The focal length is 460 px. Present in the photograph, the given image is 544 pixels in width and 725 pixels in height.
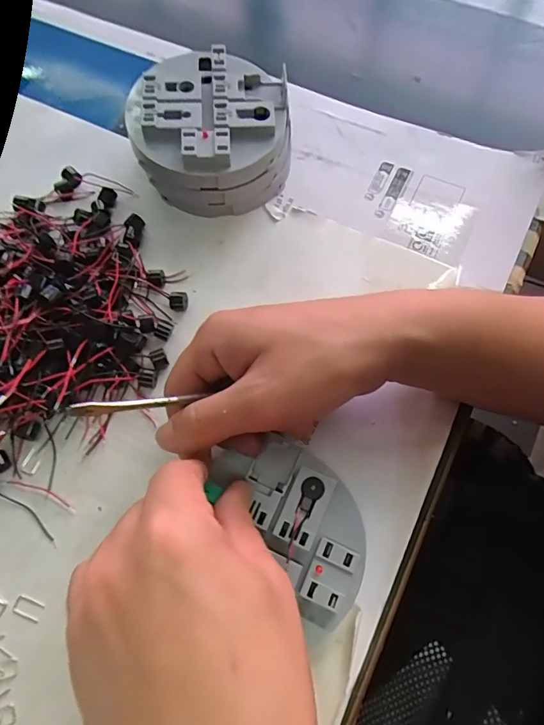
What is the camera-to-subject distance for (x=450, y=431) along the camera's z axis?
10.64 inches

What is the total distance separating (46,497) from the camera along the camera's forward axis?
26.7cm

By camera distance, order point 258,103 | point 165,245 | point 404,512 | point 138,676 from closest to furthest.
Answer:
point 138,676
point 404,512
point 258,103
point 165,245

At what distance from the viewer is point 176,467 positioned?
193 millimetres

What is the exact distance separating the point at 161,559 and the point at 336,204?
0.876 feet

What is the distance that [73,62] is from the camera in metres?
0.41

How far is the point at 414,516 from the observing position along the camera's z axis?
0.855 ft

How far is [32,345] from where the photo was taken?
0.906 feet

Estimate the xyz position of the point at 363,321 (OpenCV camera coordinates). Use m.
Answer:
(0.042, -0.019, 0.213)

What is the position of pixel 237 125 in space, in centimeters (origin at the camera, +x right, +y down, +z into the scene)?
(-2.1, -14.8, 28.9)

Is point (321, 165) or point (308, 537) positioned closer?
point (308, 537)

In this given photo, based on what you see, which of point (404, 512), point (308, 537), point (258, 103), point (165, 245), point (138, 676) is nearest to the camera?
point (138, 676)

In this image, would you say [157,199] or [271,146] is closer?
[271,146]

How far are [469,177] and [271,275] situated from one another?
16.0 centimetres

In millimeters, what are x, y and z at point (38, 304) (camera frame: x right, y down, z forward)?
(-137, -34, 272)

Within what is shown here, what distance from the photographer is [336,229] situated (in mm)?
325

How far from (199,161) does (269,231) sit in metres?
0.07

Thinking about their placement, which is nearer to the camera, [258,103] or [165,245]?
[258,103]

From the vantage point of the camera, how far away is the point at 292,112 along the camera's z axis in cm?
35.5

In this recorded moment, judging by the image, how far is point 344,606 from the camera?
0.739ft

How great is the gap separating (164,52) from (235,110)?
149 millimetres

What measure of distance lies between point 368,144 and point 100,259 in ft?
0.70
